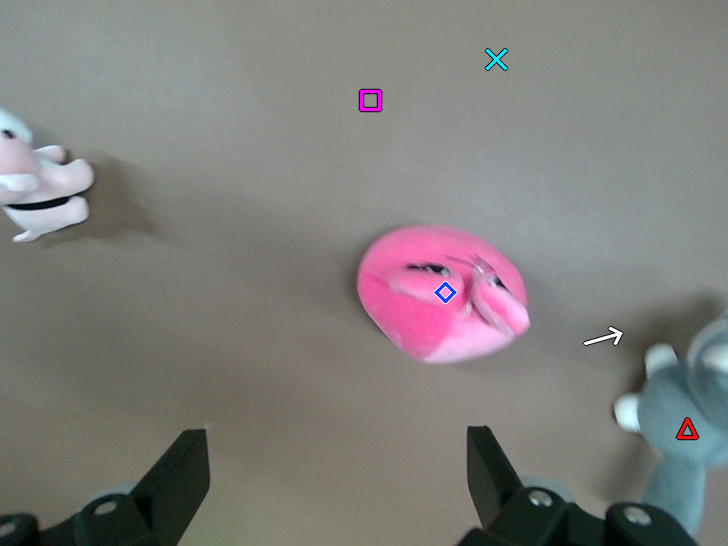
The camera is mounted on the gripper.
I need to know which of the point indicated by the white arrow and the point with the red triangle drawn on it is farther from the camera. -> the point indicated by the white arrow
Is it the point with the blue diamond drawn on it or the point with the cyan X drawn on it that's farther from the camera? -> the point with the cyan X drawn on it
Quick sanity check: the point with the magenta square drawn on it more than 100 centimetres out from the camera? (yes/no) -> no
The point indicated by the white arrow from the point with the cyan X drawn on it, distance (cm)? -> 37.0 centimetres
